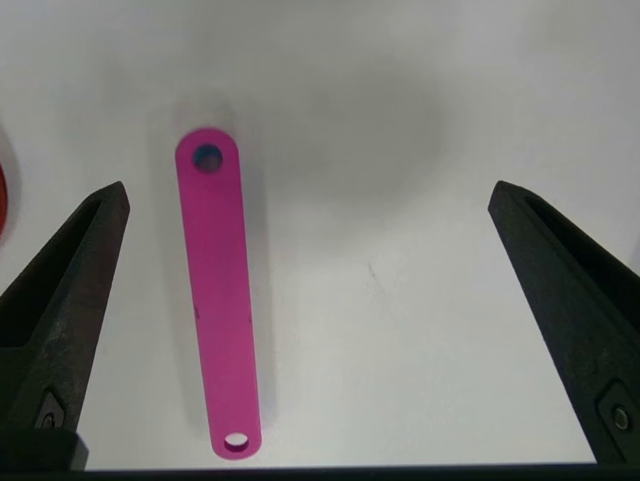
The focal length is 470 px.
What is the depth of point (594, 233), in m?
0.178
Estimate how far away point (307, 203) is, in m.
0.164
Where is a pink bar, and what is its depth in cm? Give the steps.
Position in the image: (210, 190)
Opposite edges: (192, 297), (248, 290)
Size in pixels = √((248 − 192)² + (297 − 290)²) = 56 px
True size ≈ 1.9 cm
Distance = focal length × true size / size in pixels = 470 × 1.9 / 56 = 15.9 cm
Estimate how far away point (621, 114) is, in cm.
16.3
